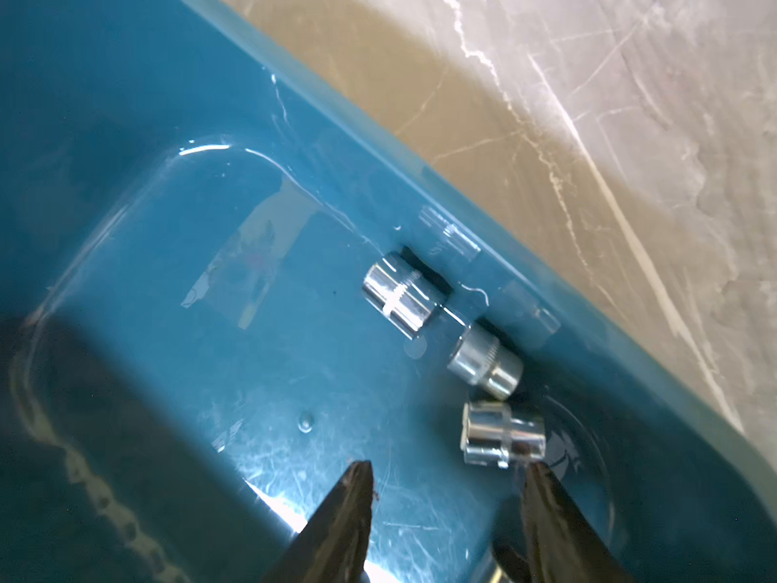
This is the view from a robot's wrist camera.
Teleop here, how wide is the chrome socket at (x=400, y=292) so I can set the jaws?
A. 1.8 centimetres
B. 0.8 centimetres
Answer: A
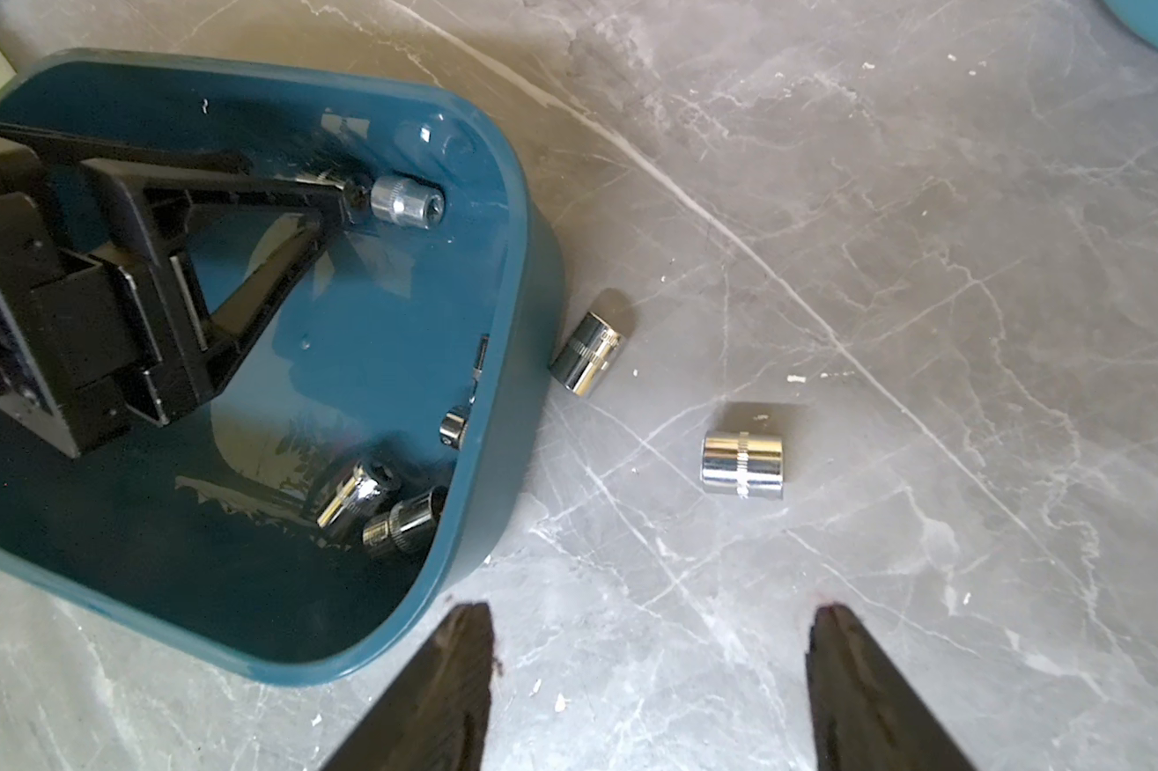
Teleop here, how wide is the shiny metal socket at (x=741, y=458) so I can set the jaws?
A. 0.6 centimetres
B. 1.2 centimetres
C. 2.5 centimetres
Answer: C
